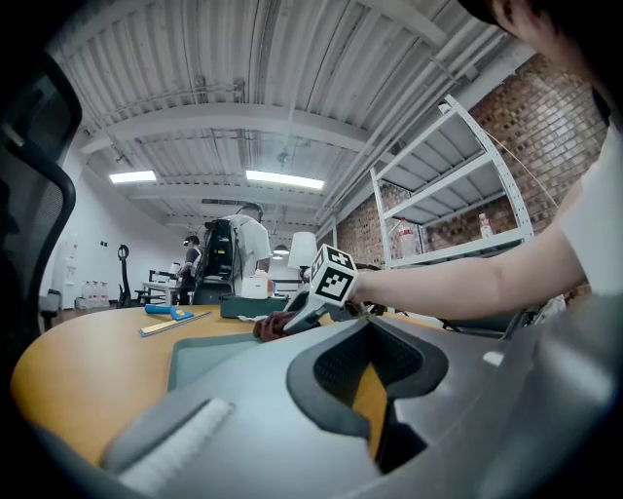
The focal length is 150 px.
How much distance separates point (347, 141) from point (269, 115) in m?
1.033

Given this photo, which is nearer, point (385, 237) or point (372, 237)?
point (385, 237)

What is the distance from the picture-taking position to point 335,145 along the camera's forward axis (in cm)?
213.3

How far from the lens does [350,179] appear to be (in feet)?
8.022

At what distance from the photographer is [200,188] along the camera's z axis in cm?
286.8

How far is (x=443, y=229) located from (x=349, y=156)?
1.949 metres

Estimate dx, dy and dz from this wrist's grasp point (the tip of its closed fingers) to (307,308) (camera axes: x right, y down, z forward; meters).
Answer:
(-0.021, 0.063, 0.162)

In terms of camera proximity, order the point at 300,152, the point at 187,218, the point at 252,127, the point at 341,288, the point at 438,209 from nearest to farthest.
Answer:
the point at 341,288 → the point at 438,209 → the point at 252,127 → the point at 300,152 → the point at 187,218

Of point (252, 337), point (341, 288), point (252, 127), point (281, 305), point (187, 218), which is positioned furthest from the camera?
point (187, 218)

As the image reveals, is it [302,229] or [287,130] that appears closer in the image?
[287,130]

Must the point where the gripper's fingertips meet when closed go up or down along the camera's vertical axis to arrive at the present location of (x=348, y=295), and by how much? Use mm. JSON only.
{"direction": "down", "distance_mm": 42}

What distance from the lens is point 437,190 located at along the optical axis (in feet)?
2.487

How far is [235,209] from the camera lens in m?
3.810

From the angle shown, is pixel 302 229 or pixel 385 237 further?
pixel 302 229

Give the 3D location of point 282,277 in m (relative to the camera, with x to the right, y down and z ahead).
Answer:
(-0.932, 0.868, 4.307)

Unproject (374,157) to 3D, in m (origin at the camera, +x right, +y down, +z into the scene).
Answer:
(0.888, -1.340, 1.878)

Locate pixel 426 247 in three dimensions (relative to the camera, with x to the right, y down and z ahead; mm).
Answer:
(1216, -14, 1361)

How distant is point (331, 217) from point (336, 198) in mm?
892

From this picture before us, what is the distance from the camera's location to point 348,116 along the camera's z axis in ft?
5.270

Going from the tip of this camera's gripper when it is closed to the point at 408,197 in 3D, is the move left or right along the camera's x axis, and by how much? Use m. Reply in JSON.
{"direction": "right", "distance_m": 1.194}

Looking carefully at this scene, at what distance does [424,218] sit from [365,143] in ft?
4.136

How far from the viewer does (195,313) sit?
0.423 meters

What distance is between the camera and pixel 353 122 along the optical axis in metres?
1.687

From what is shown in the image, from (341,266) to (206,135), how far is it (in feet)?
9.822

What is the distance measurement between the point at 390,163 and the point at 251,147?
7.328 ft

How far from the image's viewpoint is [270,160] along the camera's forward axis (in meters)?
2.438

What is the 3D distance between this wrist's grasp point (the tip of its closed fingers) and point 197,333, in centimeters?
35.7
